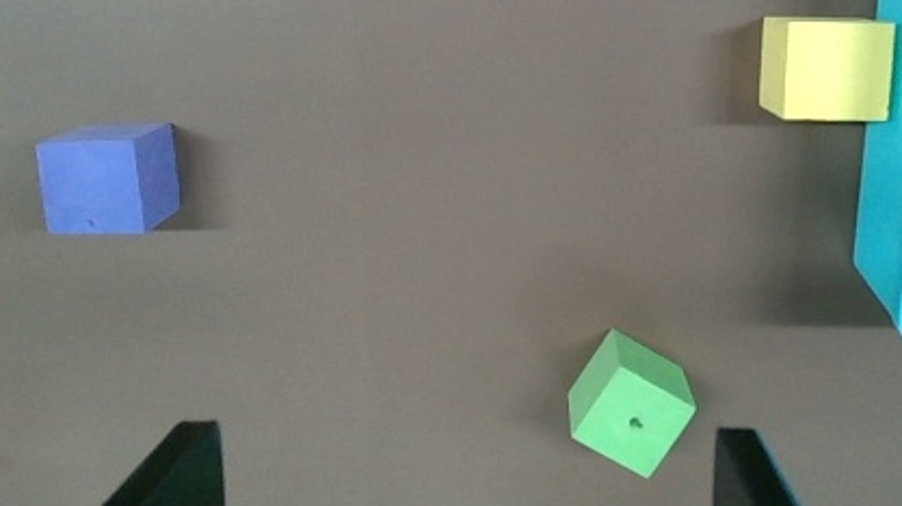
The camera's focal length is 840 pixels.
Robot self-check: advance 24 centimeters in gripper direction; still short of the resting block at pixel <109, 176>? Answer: yes
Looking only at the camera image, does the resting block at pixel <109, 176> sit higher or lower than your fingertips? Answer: higher
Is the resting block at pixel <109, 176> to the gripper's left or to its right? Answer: left
